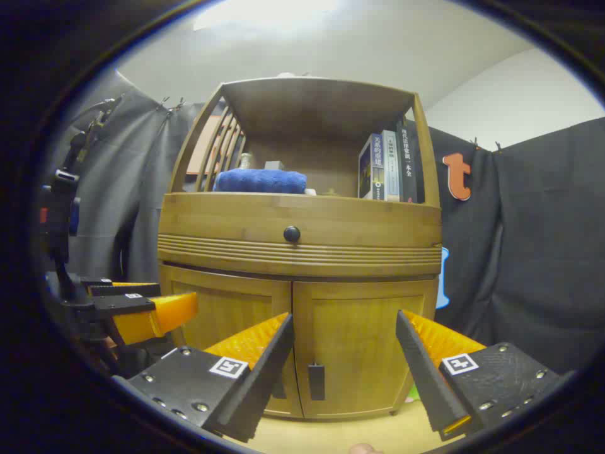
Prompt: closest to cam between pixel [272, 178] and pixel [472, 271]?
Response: Pixel [272, 178]

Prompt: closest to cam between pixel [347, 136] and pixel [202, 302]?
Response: Pixel [202, 302]

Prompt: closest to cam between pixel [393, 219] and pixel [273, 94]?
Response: Pixel [393, 219]

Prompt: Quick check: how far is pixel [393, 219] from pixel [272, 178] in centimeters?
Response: 20.8 cm

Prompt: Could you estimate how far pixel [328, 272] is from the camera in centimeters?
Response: 28.2 cm

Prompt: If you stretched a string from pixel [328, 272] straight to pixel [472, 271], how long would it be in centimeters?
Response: 79.9 cm

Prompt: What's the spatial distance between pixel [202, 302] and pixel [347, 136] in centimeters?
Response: 68.6 cm

